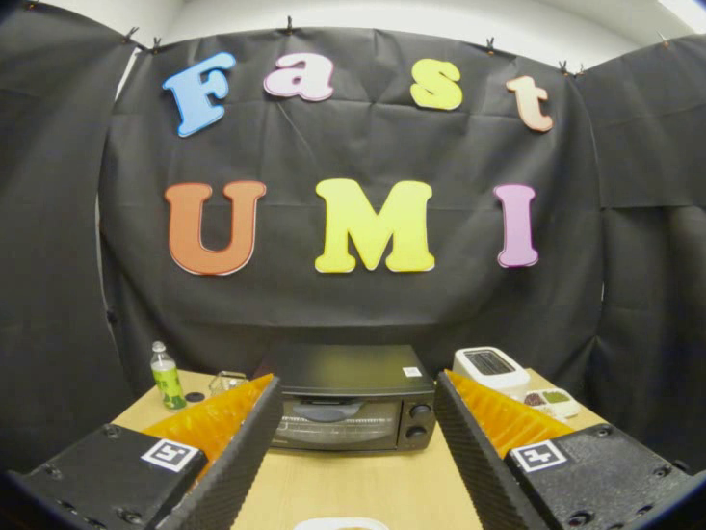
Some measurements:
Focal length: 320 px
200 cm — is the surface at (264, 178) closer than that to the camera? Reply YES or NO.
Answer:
YES
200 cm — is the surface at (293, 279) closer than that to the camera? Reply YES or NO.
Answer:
YES
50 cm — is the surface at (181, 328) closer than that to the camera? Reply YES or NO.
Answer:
NO
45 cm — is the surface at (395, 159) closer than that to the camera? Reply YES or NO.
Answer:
NO
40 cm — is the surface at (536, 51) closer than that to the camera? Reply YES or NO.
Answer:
NO
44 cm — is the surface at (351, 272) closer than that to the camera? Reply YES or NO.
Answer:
NO
